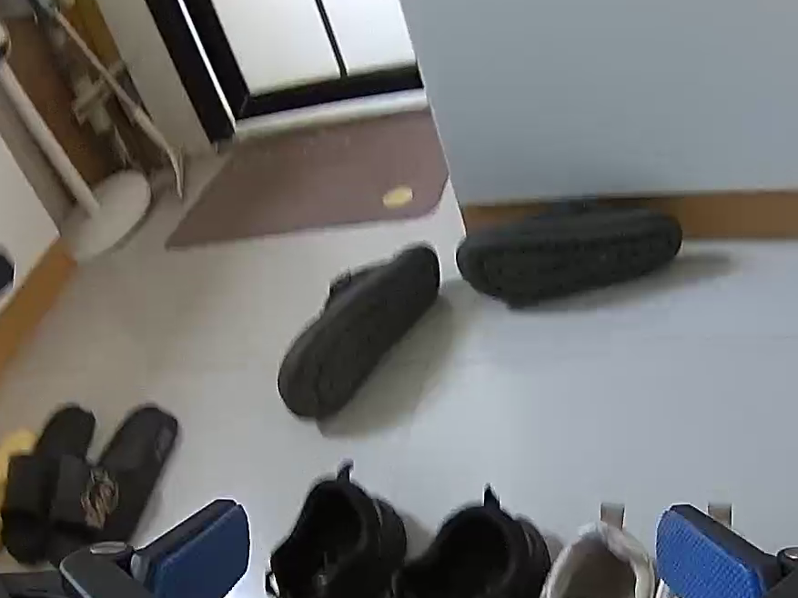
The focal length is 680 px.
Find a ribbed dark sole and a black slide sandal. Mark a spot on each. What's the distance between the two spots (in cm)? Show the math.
Ribbed dark sole: at (544, 258), depth ≈ 84.7 cm
Black slide sandal: at (64, 439), depth ≈ 89.7 cm
Difference in the image plane ≈ 75.3 cm
Depth difference = 89.7 - 84.7 = 5.0 cm
Total distance = √(difference in the image plane² + depth difference²) = √(75.3² + 5.0²) = 75.5 cm
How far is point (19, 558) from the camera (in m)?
0.763
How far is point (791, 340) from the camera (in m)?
0.760
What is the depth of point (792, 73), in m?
0.686
